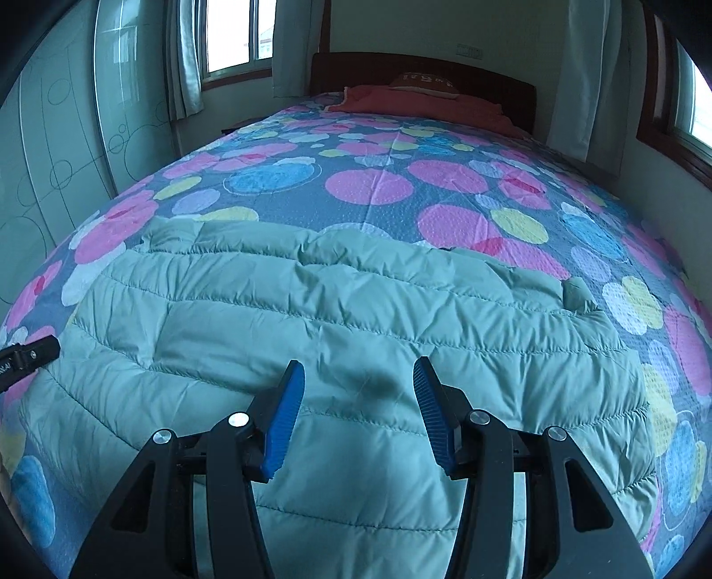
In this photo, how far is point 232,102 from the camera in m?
1.489

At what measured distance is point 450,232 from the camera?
30.9 centimetres

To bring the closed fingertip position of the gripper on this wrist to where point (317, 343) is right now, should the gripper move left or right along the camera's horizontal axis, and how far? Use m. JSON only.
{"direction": "left", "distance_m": 0.025}

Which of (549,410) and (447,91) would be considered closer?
(549,410)

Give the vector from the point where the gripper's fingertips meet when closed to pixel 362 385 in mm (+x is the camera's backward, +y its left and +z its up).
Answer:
(-9, 0, -9)

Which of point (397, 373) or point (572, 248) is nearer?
point (397, 373)

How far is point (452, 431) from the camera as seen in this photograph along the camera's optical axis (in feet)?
0.229

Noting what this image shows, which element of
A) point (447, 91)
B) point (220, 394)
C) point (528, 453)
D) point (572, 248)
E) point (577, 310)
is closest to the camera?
point (528, 453)

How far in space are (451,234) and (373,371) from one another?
224 millimetres

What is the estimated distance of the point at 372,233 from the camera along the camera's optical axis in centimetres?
29.7

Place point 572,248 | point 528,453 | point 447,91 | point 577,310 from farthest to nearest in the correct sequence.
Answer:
1. point 447,91
2. point 572,248
3. point 577,310
4. point 528,453

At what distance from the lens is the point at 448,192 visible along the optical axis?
0.387 metres

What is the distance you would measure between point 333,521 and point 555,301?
235 millimetres

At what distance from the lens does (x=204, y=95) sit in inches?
56.58

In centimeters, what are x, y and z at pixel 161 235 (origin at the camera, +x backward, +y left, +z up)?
(-21.3, 19.7, 6.3)

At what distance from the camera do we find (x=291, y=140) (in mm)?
609

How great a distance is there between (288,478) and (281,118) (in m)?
1.202

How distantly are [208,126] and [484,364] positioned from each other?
243.6cm

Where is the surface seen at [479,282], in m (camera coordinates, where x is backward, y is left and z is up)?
(-0.194, -0.090, 0.013)

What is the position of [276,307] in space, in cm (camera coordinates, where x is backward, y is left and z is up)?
(-15.7, 5.0, -0.5)

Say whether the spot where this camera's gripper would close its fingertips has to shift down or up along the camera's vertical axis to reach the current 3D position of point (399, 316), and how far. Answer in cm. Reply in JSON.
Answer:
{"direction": "up", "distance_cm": 2.6}

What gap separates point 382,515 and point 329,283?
12.9 centimetres

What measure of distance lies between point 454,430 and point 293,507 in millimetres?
82

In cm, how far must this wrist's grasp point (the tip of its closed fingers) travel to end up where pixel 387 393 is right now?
2.0

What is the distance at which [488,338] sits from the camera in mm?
167

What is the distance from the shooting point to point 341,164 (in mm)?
450
